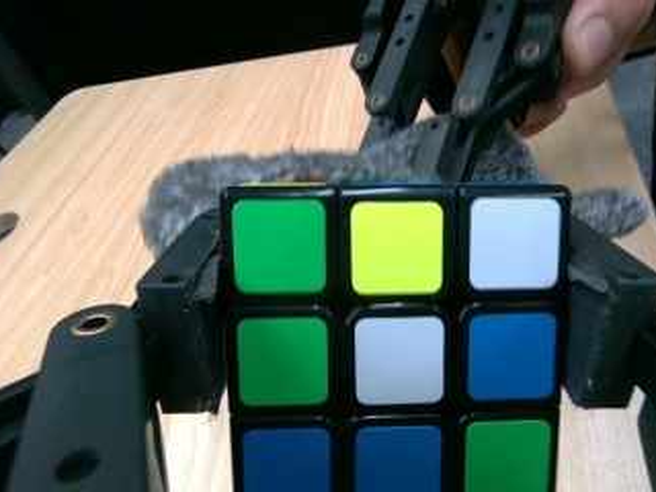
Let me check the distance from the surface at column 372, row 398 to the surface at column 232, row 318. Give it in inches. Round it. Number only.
1
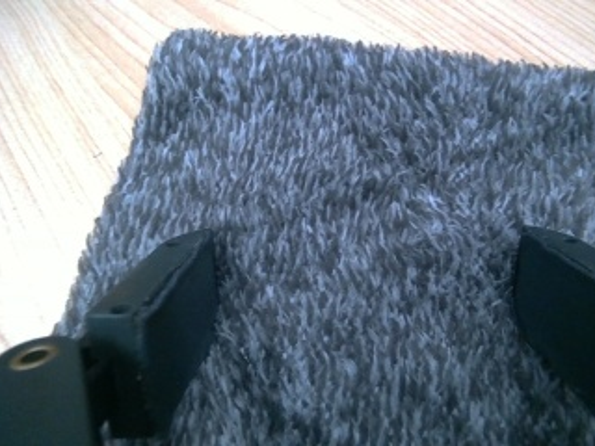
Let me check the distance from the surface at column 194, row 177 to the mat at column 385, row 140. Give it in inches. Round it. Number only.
2
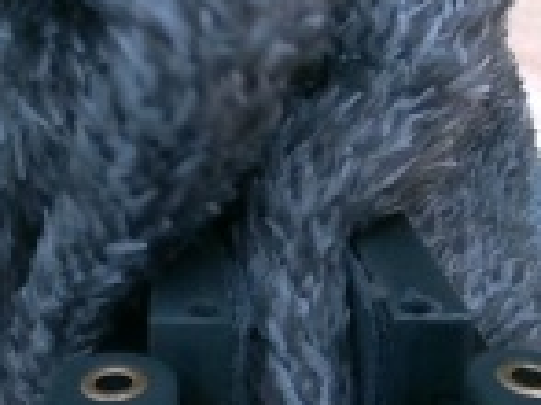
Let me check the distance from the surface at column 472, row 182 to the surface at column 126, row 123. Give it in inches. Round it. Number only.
2
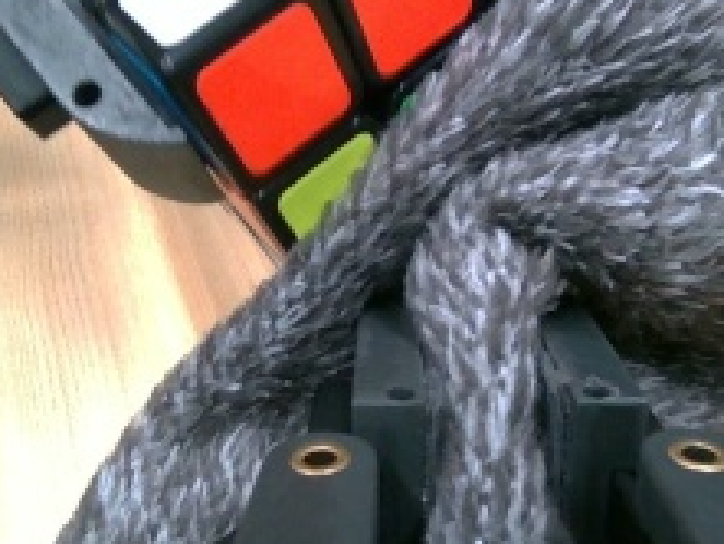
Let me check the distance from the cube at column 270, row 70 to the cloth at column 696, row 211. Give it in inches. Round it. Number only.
3
